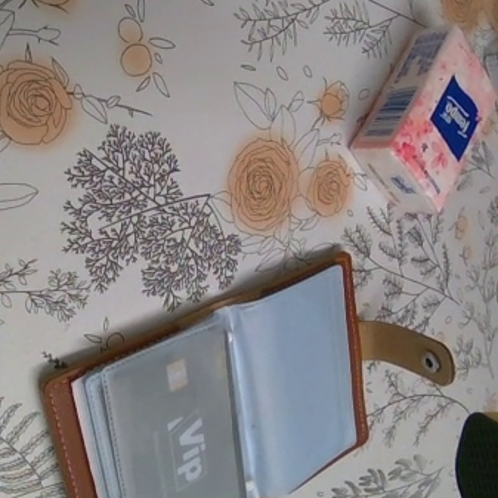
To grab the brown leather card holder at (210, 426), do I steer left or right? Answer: Right.
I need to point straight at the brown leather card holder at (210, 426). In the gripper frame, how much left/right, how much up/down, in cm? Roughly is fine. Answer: 2cm right, then 10cm down.
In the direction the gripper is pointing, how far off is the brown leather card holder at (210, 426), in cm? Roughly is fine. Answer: 10cm.
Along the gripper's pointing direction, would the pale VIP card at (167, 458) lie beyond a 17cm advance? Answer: No.
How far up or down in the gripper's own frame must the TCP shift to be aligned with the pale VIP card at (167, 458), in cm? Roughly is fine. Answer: 10cm down.
